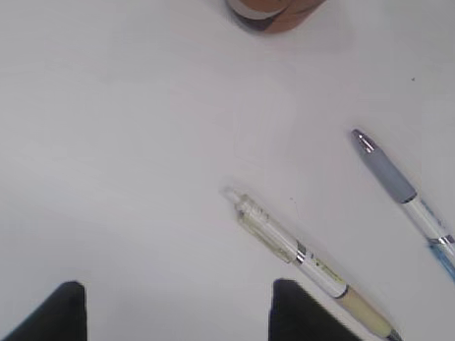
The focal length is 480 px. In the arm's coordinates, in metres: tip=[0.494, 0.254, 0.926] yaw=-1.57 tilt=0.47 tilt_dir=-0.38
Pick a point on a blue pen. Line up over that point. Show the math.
Blue pen: pixel (421, 215)
Where the gripper would land: (123, 260)
Error right in the image ~ 0.187 m
Error up in the image ~ 0.028 m
Image right, in the arm's axes = (cos(yaw), sin(yaw)) = (cos(-1.57), sin(-1.57)) = (0.001, -1.000)
Image up, in the arm's axes = (-sin(yaw), cos(yaw)) = (1.000, 0.001)
Move = error right * image right + error up * image up = 0.187 * (0.001, -1.000) + 0.028 * (1.000, 0.001) = (0.028, -0.187) m
Goal = tip + move = (0.494, 0.254) + (0.028, -0.187) = (0.522, 0.067) m
Distance to move = sqrt(0.028**2 + (-0.187)**2) = 0.189 m
Lined up to begin with (within 0.02 m)? 0.189 >= 0.02, so no
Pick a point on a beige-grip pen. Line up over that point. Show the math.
Beige-grip pen: pixel (312, 268)
Where the gripper would land: (123, 260)
Error right in the image ~ 0.113 m
Error up in the image ~ -0.005 m
Image right, in the arm's axes = (cos(yaw), sin(yaw)) = (cos(-1.57), sin(-1.57)) = (0.001, -1.000)
Image up, in the arm's axes = (-sin(yaw), cos(yaw)) = (1.000, 0.001)
Move = error right * image right + error up * image up = 0.113 * (0.001, -1.000) + (-0.005) * (1.000, 0.001) = (-0.005, -0.113) m
Goal = tip + move = (0.494, 0.254) + (-0.005, -0.113) = (0.489, 0.141) m
Distance to move = sqrt((-0.005)**2 + (-0.113)**2) = 0.113 m
Lined up to begin with (within 0.02 m)? 0.113 >= 0.02, so no
